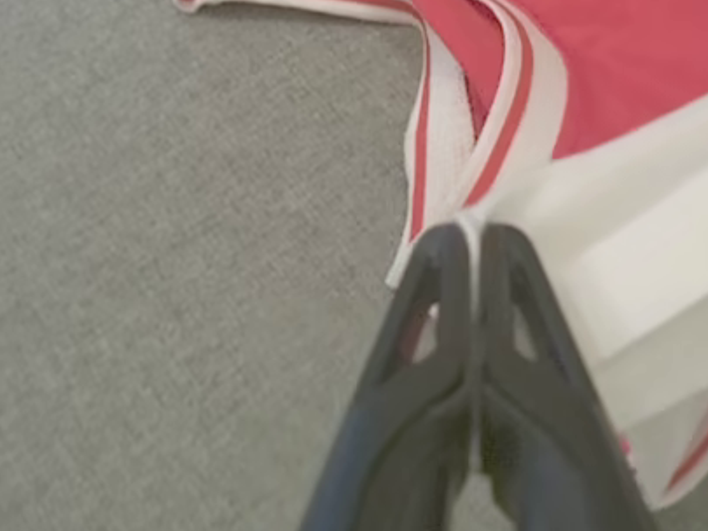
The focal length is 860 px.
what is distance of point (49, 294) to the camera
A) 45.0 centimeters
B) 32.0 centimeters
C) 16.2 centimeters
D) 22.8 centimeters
D
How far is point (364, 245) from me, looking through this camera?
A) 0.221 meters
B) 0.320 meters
A
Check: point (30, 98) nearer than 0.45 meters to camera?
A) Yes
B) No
A
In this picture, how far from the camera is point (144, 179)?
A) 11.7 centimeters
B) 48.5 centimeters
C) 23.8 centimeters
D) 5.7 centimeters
C
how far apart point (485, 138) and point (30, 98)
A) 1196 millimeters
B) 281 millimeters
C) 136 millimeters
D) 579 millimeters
C
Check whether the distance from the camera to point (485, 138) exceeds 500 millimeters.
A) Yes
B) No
B
